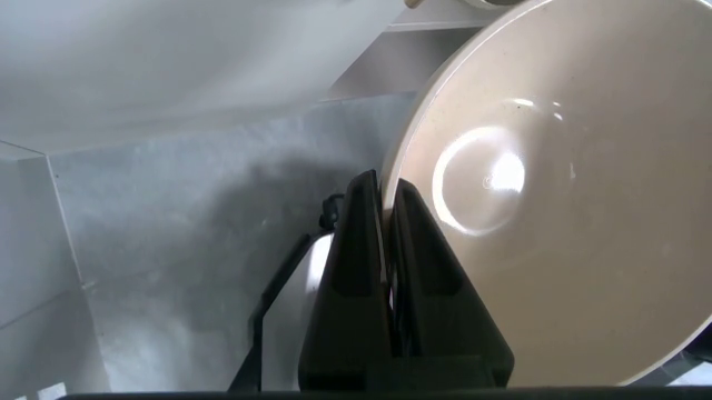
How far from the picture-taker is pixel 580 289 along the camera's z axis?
158 mm

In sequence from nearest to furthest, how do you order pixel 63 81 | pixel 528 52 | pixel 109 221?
pixel 528 52 → pixel 63 81 → pixel 109 221

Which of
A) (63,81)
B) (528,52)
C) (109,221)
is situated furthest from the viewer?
(109,221)

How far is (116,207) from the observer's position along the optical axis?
649mm

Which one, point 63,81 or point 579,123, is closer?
point 579,123

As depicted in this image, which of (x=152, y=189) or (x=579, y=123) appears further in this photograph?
(x=152, y=189)

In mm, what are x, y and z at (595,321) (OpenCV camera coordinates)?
(103, 49, 152)

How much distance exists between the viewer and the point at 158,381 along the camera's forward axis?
68.6 centimetres

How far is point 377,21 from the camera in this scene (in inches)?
11.53

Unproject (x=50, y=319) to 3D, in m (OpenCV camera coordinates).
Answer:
(-0.428, 0.162, 0.508)

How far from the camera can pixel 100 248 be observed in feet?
2.108

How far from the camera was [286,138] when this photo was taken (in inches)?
30.04

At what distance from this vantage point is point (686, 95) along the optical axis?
0.435 feet

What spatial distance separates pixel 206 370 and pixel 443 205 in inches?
28.56

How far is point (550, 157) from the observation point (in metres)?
0.163

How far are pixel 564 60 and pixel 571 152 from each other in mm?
43

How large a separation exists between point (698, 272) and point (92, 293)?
79.3 cm

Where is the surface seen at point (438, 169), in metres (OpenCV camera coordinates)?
(0.037, -0.015, 0.156)

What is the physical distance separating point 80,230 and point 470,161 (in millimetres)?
711

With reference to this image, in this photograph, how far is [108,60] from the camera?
249 mm

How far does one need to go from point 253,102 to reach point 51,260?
0.404 metres

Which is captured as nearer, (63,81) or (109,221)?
(63,81)

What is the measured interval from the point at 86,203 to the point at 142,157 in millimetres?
123
